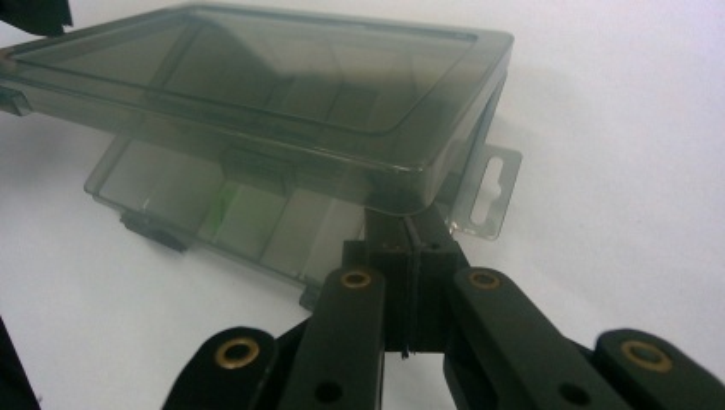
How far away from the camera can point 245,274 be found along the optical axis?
0.681ft

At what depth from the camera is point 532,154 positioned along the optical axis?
0.636ft

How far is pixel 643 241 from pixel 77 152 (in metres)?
0.365

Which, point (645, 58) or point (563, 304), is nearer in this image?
point (563, 304)

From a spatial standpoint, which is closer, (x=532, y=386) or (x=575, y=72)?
(x=532, y=386)

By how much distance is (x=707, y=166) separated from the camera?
17.2 cm

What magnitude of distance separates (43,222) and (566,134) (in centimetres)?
34.2

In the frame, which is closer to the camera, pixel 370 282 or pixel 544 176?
pixel 370 282

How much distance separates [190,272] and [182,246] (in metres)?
0.018

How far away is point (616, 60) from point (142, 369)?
1.015 feet

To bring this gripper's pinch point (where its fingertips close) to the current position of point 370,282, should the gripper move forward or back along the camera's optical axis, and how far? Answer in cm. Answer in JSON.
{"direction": "back", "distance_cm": 4.0}

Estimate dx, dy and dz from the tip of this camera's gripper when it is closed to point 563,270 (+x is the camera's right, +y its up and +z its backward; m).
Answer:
(0.084, -0.024, -0.057)

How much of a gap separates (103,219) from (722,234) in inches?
13.46

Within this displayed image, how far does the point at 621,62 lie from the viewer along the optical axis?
0.201m

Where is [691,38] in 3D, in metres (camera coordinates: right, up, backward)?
(0.176, 0.089, -0.197)

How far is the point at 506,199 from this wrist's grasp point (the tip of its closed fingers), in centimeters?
10.0

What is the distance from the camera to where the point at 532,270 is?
17.3 centimetres

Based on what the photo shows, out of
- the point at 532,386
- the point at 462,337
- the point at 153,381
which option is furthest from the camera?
the point at 153,381

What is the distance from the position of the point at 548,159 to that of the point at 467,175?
0.134ft

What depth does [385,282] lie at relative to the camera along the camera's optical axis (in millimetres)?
79

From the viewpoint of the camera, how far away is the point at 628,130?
18.7 cm

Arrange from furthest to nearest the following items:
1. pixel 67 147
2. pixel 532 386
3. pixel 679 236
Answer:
pixel 67 147, pixel 679 236, pixel 532 386

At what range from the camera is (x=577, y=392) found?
47mm

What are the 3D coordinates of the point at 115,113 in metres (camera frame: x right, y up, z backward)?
(-0.101, 0.037, -0.152)

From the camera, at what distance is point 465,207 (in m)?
0.192

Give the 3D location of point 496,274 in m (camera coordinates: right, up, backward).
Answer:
(0.027, -0.014, -0.075)

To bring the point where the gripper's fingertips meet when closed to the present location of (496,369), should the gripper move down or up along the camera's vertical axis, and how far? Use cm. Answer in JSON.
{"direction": "down", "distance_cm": 1.8}
